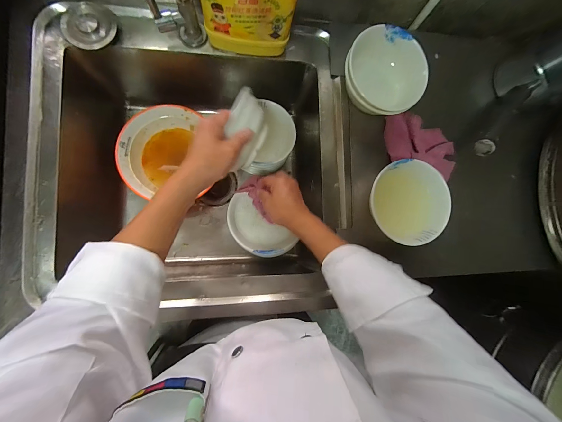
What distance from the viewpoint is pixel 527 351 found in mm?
568

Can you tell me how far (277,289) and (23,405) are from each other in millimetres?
355

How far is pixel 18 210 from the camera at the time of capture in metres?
0.386

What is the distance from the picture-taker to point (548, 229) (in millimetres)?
500

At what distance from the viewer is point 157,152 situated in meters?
0.616

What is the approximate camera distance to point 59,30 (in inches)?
16.25

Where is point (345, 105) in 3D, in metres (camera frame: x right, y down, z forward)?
(0.127, -0.209, 0.481)

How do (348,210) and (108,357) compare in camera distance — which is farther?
(348,210)

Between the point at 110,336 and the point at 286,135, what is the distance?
0.465 metres

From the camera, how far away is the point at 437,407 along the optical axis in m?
0.202

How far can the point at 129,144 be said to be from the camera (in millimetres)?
552

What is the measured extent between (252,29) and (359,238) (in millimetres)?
402

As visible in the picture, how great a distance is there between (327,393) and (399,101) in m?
0.467

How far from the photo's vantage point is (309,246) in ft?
1.164

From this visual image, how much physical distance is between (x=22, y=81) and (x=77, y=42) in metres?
0.109

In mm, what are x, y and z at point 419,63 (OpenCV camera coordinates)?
(238, -254, 419)

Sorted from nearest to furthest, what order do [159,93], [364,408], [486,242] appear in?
1. [364,408]
2. [486,242]
3. [159,93]

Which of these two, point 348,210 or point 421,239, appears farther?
point 348,210

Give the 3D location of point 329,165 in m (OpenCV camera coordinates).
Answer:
(0.093, -0.087, 0.467)

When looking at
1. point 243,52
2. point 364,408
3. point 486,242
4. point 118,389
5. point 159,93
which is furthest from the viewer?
point 159,93

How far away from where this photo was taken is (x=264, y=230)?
0.493 m

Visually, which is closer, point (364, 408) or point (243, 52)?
point (364, 408)

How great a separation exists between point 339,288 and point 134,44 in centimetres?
54.8
